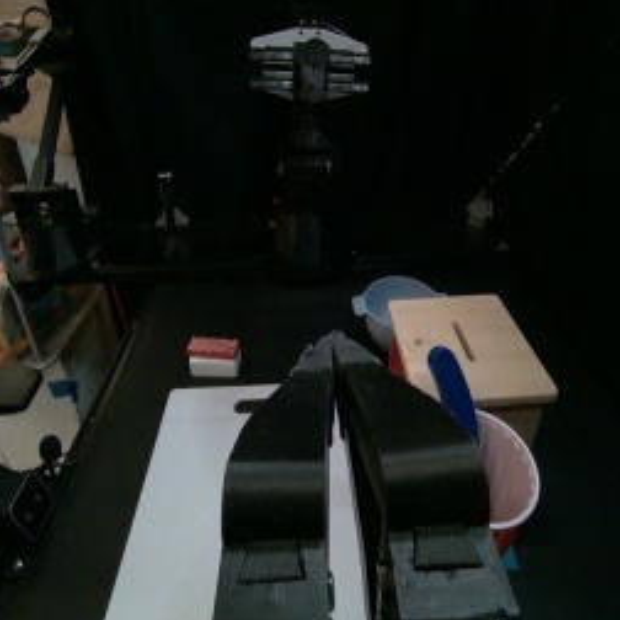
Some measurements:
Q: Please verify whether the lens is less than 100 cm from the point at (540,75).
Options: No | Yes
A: Yes
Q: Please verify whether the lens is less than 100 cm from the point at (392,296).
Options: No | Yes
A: Yes
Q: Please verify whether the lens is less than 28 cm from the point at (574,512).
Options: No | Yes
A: No
